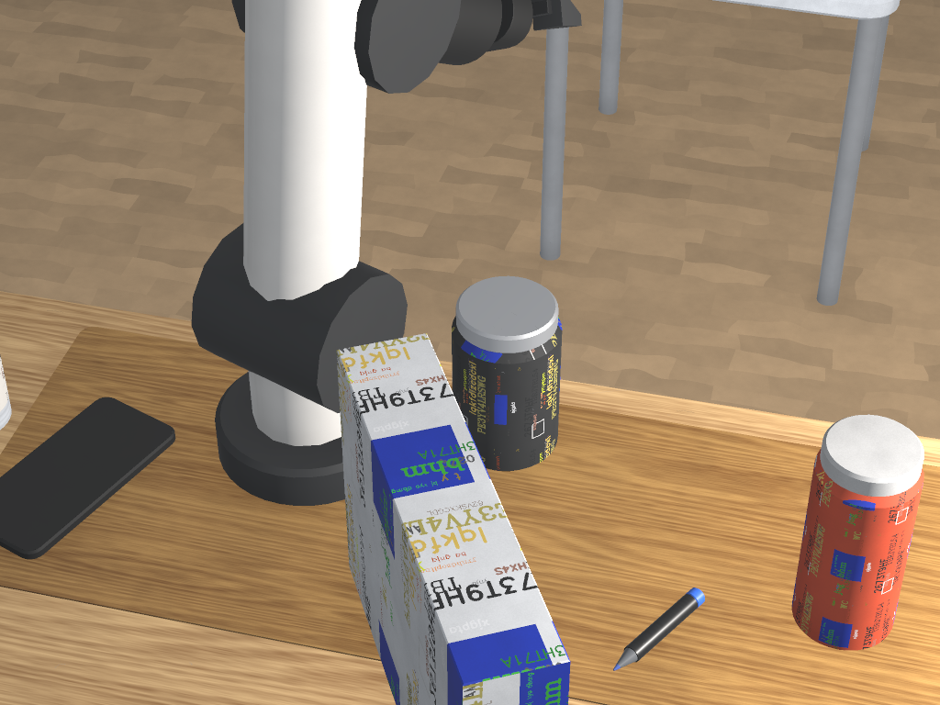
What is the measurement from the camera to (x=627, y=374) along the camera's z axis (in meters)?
2.405

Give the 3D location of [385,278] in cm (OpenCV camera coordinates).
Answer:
(-5.6, -4.9, 125.0)

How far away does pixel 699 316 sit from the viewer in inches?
98.29

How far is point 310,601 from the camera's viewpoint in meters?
1.244

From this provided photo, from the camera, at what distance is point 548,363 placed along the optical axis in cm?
128.3

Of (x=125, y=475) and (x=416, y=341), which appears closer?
(x=416, y=341)

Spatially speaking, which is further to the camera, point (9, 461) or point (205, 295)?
point (9, 461)

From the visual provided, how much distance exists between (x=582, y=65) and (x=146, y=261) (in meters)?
0.803

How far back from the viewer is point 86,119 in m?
2.860

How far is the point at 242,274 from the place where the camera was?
4.100 feet

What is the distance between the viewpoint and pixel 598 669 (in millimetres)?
1199

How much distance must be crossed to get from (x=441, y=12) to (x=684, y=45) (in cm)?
188.9

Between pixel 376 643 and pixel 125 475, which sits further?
pixel 125 475

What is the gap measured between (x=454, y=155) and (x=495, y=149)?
62 millimetres

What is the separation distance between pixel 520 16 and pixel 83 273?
138.8 centimetres

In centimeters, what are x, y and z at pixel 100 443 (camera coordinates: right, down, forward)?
(-26.4, 6.5, 134.9)

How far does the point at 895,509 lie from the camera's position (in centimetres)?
112.6
